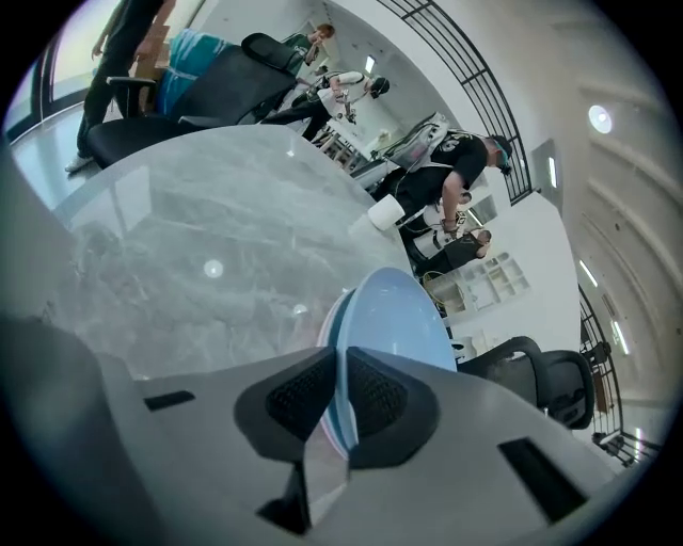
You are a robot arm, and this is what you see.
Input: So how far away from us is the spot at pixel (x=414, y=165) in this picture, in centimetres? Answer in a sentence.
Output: The spot at pixel (x=414, y=165) has a depth from the camera of 76.5cm.
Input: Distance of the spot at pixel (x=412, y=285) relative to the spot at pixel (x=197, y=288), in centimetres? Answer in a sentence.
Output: The actual distance between the spot at pixel (x=197, y=288) and the spot at pixel (x=412, y=285) is close to 24.3cm.
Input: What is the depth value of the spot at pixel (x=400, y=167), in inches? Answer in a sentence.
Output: The spot at pixel (x=400, y=167) appears at a camera distance of 33.1in.
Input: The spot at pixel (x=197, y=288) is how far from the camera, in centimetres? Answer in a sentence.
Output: The distance between the lens and the spot at pixel (x=197, y=288) is 11.4cm.
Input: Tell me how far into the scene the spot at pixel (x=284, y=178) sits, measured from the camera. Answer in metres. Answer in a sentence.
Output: The camera sees the spot at pixel (x=284, y=178) at a depth of 0.287m.
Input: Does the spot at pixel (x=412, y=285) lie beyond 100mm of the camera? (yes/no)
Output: Yes.
